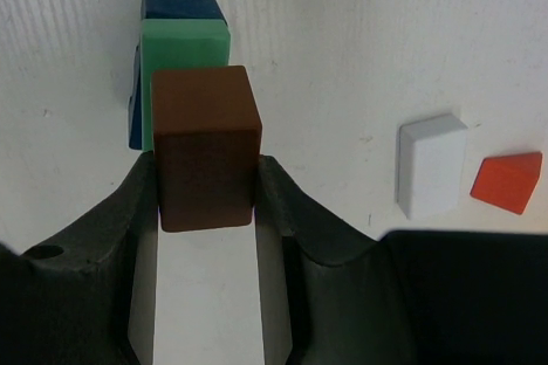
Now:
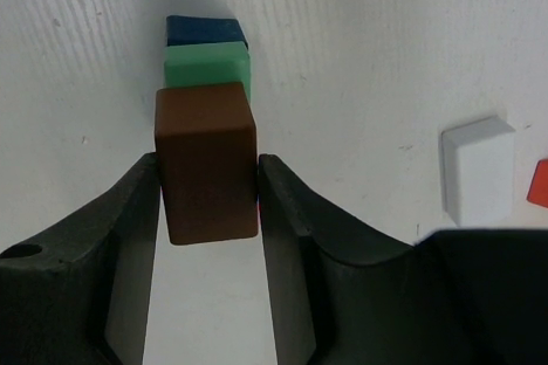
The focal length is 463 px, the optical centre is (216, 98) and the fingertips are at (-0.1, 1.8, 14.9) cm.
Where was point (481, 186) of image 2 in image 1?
[433, 180]
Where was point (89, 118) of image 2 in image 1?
[53, 91]
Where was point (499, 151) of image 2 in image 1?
[451, 147]
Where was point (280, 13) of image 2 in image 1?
out of view
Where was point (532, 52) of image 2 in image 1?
[488, 54]
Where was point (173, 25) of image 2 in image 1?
out of view
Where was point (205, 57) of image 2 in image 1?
[187, 33]
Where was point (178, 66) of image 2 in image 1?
[157, 39]
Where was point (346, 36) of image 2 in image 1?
[320, 25]
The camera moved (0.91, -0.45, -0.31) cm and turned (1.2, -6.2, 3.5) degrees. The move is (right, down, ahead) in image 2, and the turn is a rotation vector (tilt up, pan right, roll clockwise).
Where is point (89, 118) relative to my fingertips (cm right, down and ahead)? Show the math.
In image 1: (53, 91)
Lens distortion: small
Without the rotation = (53, 91) rotated by (-1.2, 6.2, -3.5) degrees = (108, 109)
Disparity in x = 108 - 89 = 19 px
Pixels from centre = 108 - 216 = -108 px
Depth = (focal length * move right - pixels from centre * move ahead) / disparity = (463 * 0.91 - (-108) * (-0.31)) / 19 = (421.33 - 33.48) / 19 = 387.85 / 19 = 20.4 cm
Right of the camera = (x - centre x) * depth / focal length = (89 - 216) * 20.4 / 463 = -5.6 cm
Down from the camera = (y - centre y) * depth / focal length = (118 - 98) * 20.4 / 463 = 0.9 cm
Offset = (right, down, depth) - fingertips = (-5.6, 0.9, 20.4) - (-0.1, 1.8, 14.9) = (-5.5, -0.9, 5.5) cm
If I closed now, would that point be between the fingertips? no
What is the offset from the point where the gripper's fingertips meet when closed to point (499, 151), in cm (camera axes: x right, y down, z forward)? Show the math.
In image 1: (451, 147)
Lens distortion: small
Without the rotation = (451, 147) rotated by (-1.2, 6.2, -3.5) degrees = (522, 143)
Disparity in x = 522 - 499 = 23 px
Pixels from centre = 522 - 216 = 306 px
Depth = (focal length * move right - pixels from centre * move ahead) / disparity = (463 * 0.91 - 306 * (-0.31)) / 23 = (421.33 - (-94.86)) / 23 = 516.19 / 23 = 22.4 cm
Right of the camera: about 13.9 cm
Down from the camera: about 2.6 cm
Offset = (right, down, depth) - fingertips = (13.9, 2.6, 22.4) - (-0.1, 1.8, 14.9) = (14.0, 0.8, 7.5) cm
If I closed now, would that point be between the fingertips? no
